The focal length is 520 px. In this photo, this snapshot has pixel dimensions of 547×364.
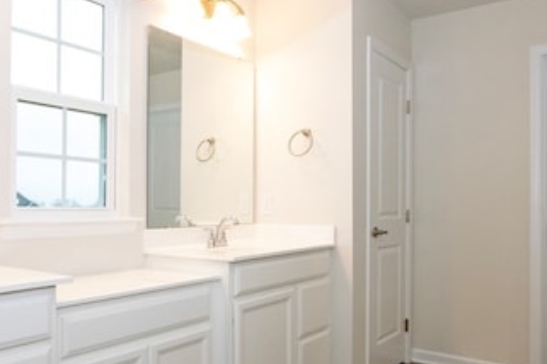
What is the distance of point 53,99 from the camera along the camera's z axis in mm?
2185

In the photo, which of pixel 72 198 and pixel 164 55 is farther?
pixel 164 55

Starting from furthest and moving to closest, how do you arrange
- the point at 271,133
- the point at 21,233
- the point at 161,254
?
the point at 271,133 > the point at 161,254 > the point at 21,233

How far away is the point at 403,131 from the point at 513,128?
686 mm

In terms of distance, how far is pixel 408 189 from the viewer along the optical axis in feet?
12.2

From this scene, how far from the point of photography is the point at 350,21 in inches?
117

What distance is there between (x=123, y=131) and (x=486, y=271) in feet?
8.19

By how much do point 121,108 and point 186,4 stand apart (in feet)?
2.48

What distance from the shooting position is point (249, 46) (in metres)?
3.30

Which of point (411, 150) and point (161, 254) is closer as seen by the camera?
point (161, 254)

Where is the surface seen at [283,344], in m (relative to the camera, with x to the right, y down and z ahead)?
(0.05, 0.81, 2.55)

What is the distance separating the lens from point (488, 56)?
3.54m

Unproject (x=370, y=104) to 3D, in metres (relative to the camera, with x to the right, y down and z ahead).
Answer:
(0.57, -0.46, 3.16)

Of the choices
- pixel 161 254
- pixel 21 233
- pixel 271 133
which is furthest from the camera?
pixel 271 133

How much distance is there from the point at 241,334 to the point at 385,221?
4.78 feet

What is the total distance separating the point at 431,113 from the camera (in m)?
3.73

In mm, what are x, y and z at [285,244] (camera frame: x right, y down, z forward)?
(65, 363, 2991)

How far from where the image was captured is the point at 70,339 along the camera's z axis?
5.33 ft

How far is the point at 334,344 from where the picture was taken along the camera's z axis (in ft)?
9.76

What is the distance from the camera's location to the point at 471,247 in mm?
3543

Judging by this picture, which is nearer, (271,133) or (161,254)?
(161,254)

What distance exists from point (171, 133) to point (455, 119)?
2.02m

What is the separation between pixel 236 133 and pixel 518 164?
1.82m
